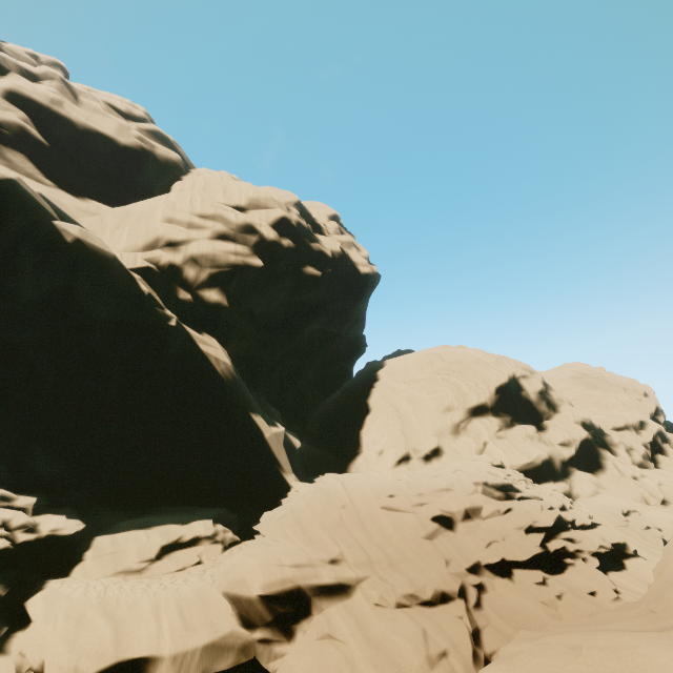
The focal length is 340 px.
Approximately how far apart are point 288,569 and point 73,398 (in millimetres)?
12801

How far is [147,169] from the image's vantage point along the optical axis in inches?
1430

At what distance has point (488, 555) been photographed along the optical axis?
509 inches

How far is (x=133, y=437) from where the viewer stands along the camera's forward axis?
51.4 ft

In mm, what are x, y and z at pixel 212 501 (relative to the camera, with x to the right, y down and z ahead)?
(-5746, 7653, 15648)

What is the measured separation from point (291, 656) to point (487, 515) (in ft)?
32.9

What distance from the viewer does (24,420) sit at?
13977 mm

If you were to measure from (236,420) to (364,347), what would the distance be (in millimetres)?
24081

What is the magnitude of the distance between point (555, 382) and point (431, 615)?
155ft

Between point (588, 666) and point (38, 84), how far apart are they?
51166 mm

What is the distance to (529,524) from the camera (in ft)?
45.2

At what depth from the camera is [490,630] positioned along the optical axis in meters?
10.5

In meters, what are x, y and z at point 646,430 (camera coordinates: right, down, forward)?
(30.40, 9.24, 33.03)

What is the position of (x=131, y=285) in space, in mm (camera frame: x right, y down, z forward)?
(-10656, -2657, 17531)

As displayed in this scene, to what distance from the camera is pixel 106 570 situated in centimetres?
1016

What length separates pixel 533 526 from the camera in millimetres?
13773

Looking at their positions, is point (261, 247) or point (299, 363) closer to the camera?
point (261, 247)

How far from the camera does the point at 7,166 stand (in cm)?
2434

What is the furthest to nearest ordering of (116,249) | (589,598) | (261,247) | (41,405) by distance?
(261,247)
(116,249)
(41,405)
(589,598)

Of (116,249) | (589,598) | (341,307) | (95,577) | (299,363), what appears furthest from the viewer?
(341,307)

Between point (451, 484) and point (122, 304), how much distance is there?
18.1 m

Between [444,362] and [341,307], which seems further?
[341,307]
